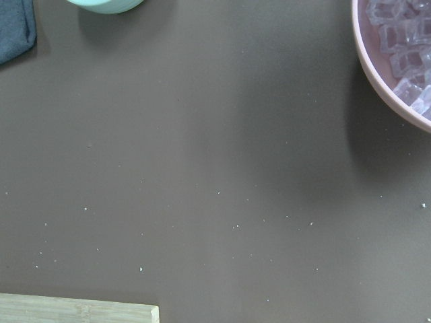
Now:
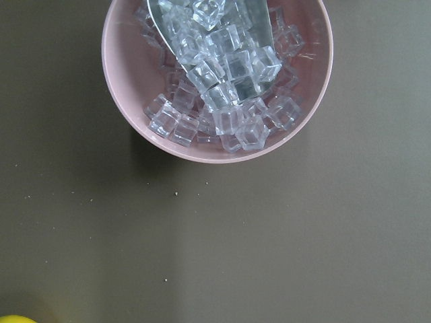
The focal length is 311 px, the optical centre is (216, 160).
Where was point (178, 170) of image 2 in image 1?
[420, 175]
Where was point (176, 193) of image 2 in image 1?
[423, 205]
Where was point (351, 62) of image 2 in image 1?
out of view
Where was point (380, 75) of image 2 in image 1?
out of view
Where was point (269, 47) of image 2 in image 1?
out of view
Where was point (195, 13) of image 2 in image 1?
out of view
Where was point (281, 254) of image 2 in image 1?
out of view
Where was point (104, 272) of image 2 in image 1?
[341, 311]
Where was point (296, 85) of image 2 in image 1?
out of view
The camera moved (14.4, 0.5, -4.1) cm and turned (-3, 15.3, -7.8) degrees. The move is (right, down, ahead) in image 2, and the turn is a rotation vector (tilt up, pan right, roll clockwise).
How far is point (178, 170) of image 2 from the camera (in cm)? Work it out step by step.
Same point in image 1: (420, 175)
Lens distortion: small
Corrected for the turn = (420, 175) rotated by (3, -15.3, 7.8) degrees = (314, 177)
Shift in x = 314 - 178 = 136 px
Pixels from centre = 314 - 216 = 98 px
Depth = (focal length * move right - pixels from centre * move ahead) / shift = (311 * 14.4 - 98 * (-4.1)) / 136 = (4478.4 - (-401.8)) / 136 = 4880.2 / 136 = 35.9 cm
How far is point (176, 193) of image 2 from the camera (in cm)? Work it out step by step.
Same point in image 1: (423, 205)
Lens distortion: small
Corrected for the turn = (423, 205) rotated by (3, -15.3, 7.8) degrees = (313, 203)
Shift in x = 313 - 176 = 137 px
Pixels from centre = 313 - 216 = 97 px
Depth = (focal length * move right - pixels from centre * move ahead) / shift = (311 * 14.4 - 97 * (-4.1)) / 137 = (4478.4 - (-397.7)) / 137 = 4876.1 / 137 = 35.6 cm
